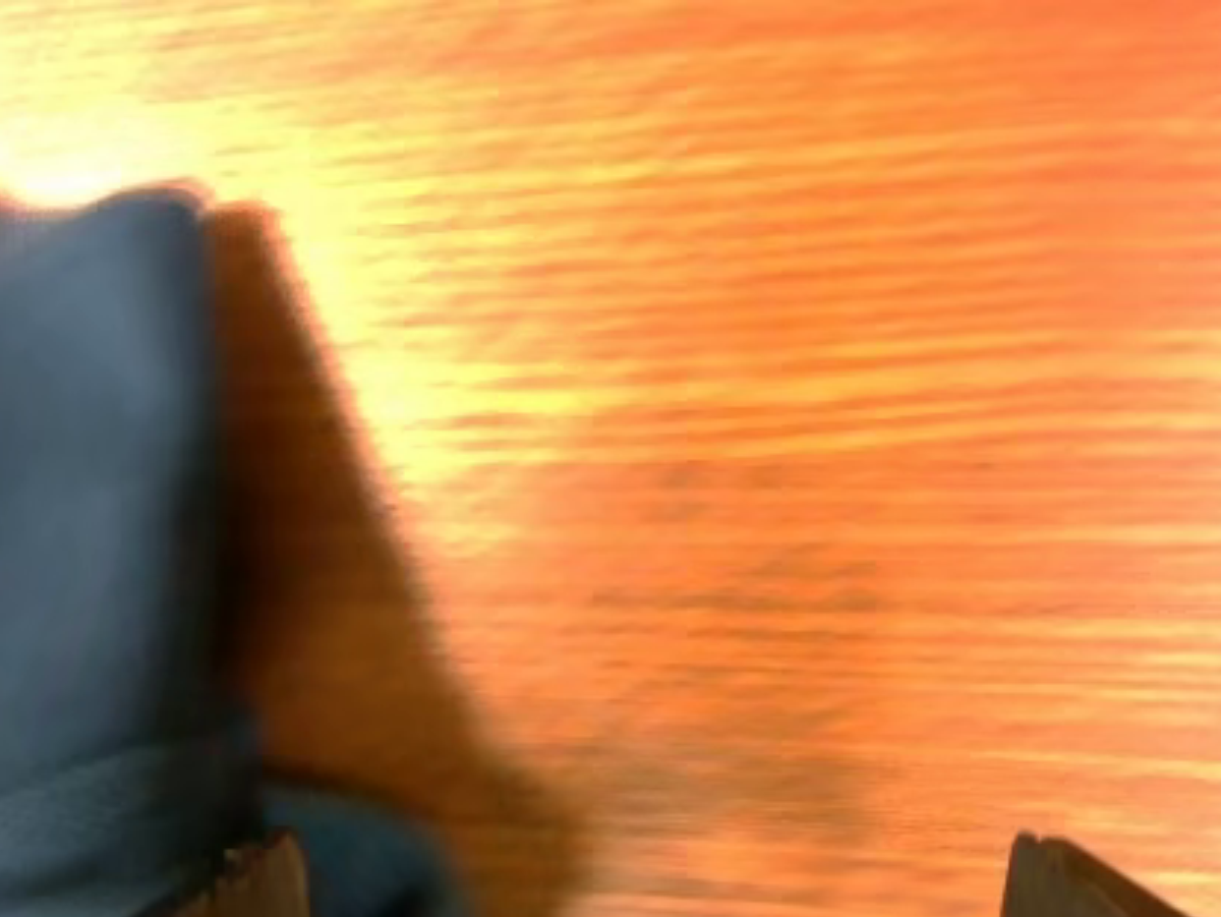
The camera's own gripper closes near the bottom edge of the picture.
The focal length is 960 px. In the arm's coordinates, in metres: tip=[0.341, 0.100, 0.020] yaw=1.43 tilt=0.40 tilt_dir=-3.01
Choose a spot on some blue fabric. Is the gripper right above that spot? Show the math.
Blue fabric: pixel (1, 756)
Where the gripper would land: (705, 779)
Gap right in the picture: about -0.089 m
Gap up in the picture: about 0.003 m
Picture right, in the arm's axes = (cos(yaw), sin(yaw)) = (cos(1.43), sin(1.43)) = (0.140, 0.990)
Picture up, in the arm's axes = (-sin(yaw), cos(yaw)) = (-0.990, 0.140)
Move = gap right * picture right + gap up * picture up = -0.089 * (0.140, 0.990) + 0.003 * (-0.990, 0.140) = (-0.015, -0.088) m
Goal = tip + move = (0.341, 0.100) + (-0.015, -0.088) = (0.326, 0.012) m
Distance to move = sqrt((-0.015)^2 + (-0.088)^2) = 0.089 m
Lined up (within 0.02 m)? 0.089 >= 0.02, so no
